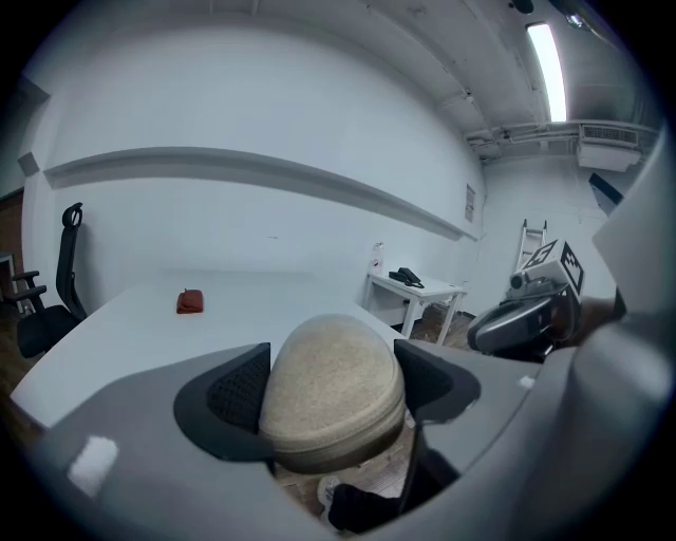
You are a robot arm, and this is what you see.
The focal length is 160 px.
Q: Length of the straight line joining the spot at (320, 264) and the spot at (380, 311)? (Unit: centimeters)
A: 87.1 cm
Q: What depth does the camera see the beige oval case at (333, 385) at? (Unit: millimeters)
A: 55 mm
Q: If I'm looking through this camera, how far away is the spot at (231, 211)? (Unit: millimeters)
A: 877 mm
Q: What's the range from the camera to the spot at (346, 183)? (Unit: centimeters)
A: 112.4 cm
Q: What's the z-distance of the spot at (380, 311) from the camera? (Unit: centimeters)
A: 163.5 cm
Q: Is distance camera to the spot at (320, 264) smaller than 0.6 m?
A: nope
